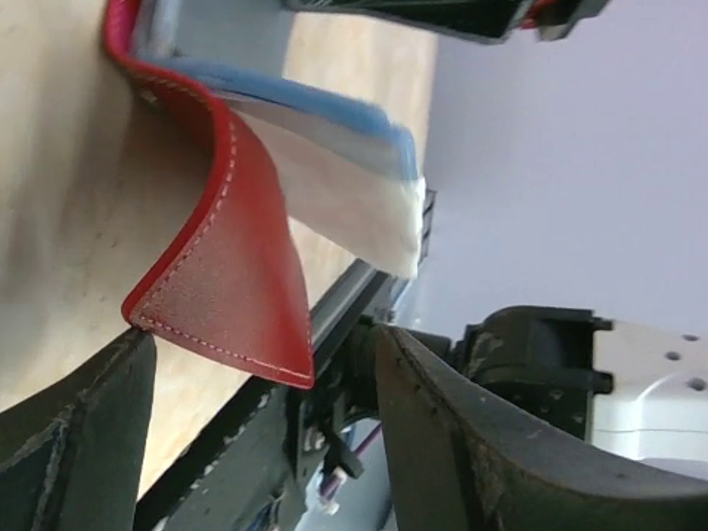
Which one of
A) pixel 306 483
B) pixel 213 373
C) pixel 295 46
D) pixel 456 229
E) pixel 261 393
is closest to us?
pixel 213 373

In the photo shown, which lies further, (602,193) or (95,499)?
(602,193)

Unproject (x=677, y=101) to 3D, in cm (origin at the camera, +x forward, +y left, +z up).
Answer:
(61.5, -28.8, 14.9)

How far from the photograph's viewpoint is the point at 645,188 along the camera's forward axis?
0.647 meters

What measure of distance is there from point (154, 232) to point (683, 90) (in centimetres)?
57.0

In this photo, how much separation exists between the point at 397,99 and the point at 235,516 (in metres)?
0.311

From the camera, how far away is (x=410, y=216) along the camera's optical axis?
0.583 feet

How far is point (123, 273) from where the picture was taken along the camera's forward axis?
17.4cm

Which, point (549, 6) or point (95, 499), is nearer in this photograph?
point (95, 499)

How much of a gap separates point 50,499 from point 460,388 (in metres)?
0.064

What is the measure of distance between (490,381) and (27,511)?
1.062ft

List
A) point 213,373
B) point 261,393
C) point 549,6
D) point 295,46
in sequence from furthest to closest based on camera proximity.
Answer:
point 261,393 > point 295,46 > point 213,373 > point 549,6

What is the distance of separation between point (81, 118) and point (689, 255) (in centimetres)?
64.0

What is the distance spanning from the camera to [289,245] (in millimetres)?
167

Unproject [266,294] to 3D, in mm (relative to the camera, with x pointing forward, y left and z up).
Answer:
(151, 21, -7)

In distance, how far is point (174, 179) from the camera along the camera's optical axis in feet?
0.629

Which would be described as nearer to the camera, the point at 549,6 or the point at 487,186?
the point at 549,6

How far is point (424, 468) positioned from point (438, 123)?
0.604m

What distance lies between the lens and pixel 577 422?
351mm

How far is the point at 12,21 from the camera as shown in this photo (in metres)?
0.120

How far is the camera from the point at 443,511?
0.095 metres

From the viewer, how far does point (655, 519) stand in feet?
0.158

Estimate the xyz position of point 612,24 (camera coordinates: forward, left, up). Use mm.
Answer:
(606, -230, 218)
